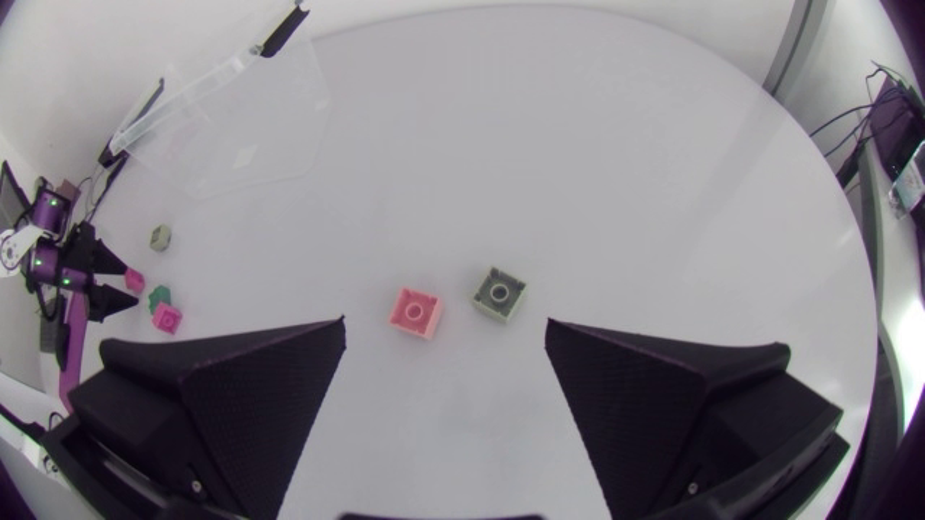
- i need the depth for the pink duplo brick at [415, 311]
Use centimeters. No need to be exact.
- Roughly 25 cm.
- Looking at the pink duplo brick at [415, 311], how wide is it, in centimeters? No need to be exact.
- That'd be about 4 cm.
